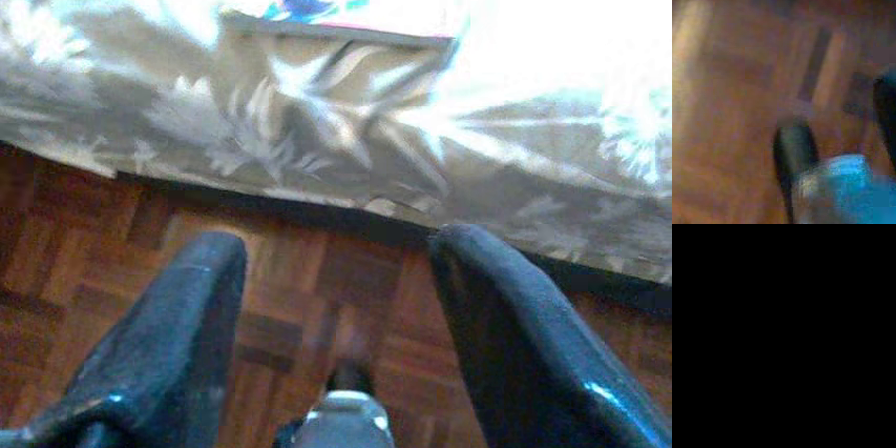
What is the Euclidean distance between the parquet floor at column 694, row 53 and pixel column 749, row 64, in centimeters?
roughly 9.0 cm
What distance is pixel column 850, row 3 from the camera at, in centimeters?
roughly 63.5 cm
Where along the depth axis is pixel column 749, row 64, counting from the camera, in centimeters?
roughly 63.3 cm
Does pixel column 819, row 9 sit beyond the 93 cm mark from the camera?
no
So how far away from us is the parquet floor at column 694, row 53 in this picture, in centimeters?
roughly 62.4 cm
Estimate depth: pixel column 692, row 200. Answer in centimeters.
roughly 64.6 cm
